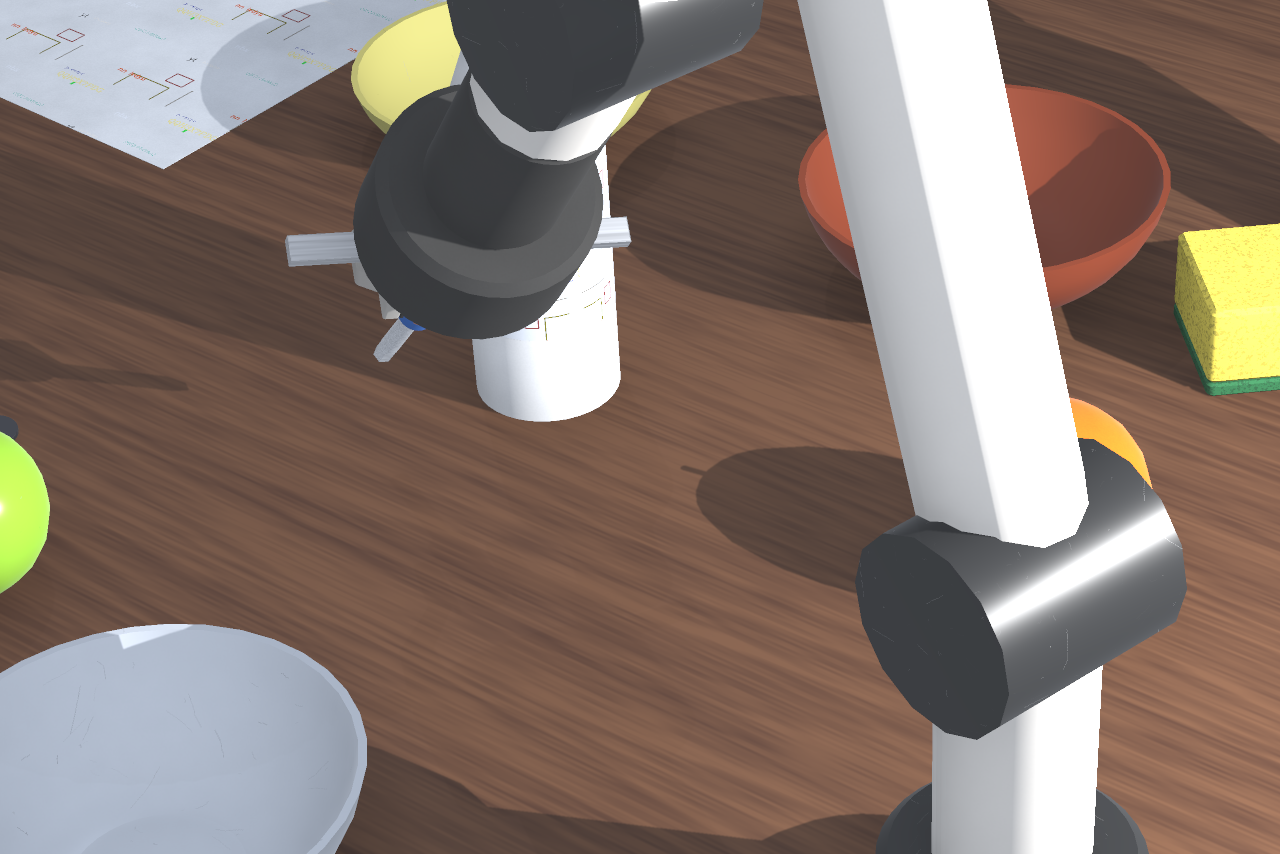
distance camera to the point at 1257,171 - 1.37 m
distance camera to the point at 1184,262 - 1.25 m
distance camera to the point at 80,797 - 1.05 m
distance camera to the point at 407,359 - 1.28 m
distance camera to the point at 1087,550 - 0.88 m
